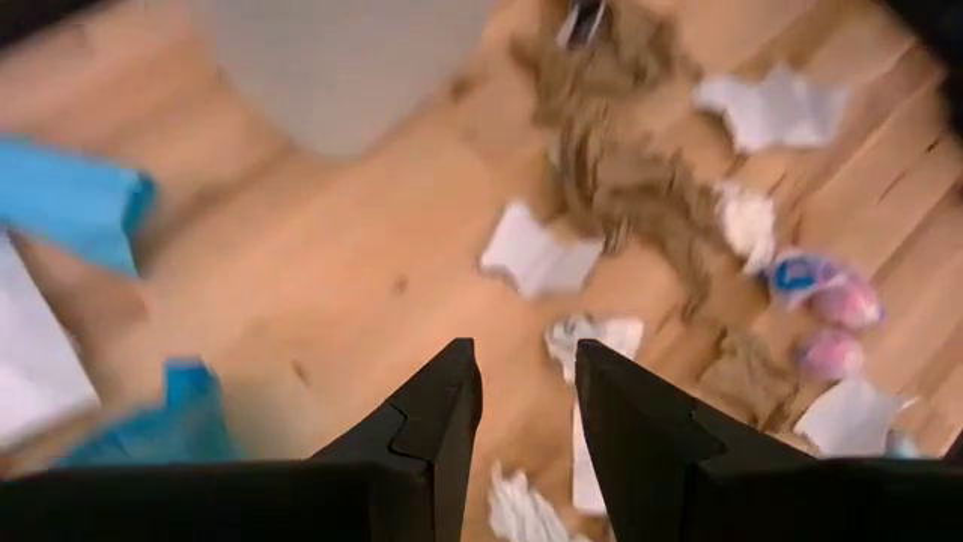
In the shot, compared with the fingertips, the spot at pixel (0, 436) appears lower.
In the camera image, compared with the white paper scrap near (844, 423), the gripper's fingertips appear higher.
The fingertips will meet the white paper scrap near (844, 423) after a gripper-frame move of 0.286 meters right, 0.195 meters down and 0.238 meters forward.
